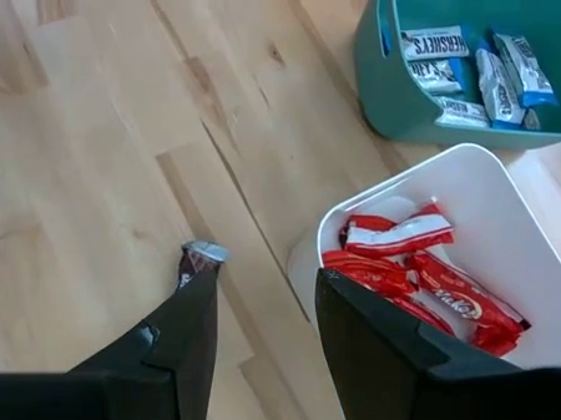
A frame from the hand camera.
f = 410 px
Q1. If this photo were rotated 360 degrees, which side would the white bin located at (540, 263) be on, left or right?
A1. Right.

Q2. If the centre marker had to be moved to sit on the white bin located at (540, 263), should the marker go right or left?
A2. Right.

